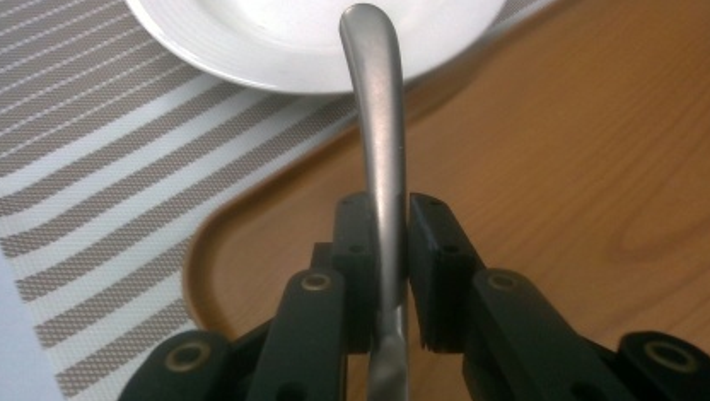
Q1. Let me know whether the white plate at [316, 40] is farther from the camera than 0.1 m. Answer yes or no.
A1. yes

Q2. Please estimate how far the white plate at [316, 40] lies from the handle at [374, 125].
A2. 0.129 m

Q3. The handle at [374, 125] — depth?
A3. 0.098 m

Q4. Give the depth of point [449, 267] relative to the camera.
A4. 0.074 m

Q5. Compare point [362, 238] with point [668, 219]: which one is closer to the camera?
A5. point [362, 238]

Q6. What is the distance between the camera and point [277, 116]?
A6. 0.196 m

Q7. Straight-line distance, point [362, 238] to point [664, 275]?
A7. 0.172 m

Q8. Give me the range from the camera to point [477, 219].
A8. 0.178 m

